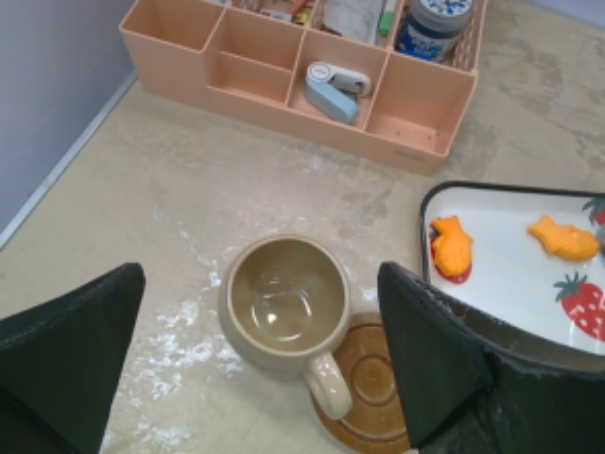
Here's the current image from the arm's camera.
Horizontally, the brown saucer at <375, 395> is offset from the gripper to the right.
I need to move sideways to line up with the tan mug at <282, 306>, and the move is 0.9 cm right.
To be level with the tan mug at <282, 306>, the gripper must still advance 9.3 cm.
